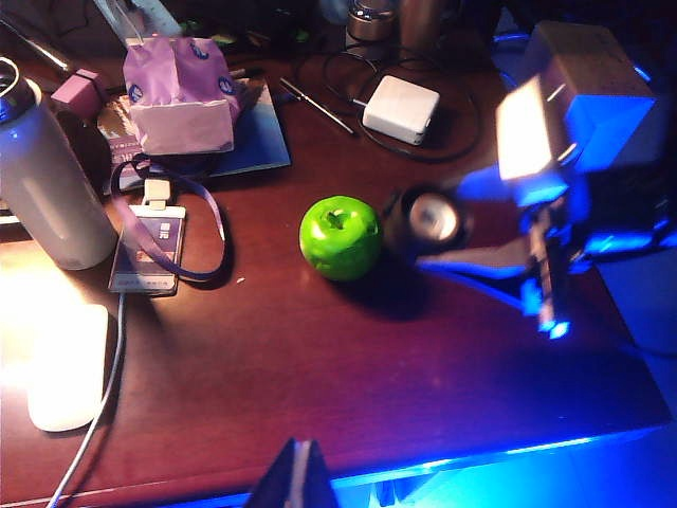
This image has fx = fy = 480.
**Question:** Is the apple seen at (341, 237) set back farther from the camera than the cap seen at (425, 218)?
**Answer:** Yes

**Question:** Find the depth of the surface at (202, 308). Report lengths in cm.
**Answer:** Approximately 46.3 centimetres

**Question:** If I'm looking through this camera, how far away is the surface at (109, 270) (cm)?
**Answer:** Approximately 47.7 centimetres

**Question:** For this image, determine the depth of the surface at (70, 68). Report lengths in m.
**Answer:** Approximately 0.616 metres

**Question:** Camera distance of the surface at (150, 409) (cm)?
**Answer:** Approximately 40.8 centimetres

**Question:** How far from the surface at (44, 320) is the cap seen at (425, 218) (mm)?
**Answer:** Approximately 359 millimetres

